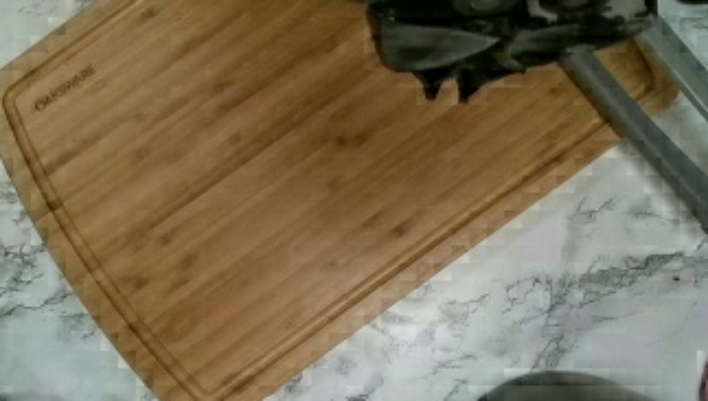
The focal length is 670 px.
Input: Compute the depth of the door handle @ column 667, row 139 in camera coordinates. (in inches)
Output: 17.1 inches
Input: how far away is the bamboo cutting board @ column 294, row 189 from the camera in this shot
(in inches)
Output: 17.9 inches
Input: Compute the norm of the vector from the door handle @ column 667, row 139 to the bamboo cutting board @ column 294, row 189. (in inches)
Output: 9.4 inches
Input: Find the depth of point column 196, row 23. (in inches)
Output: 18.6 inches
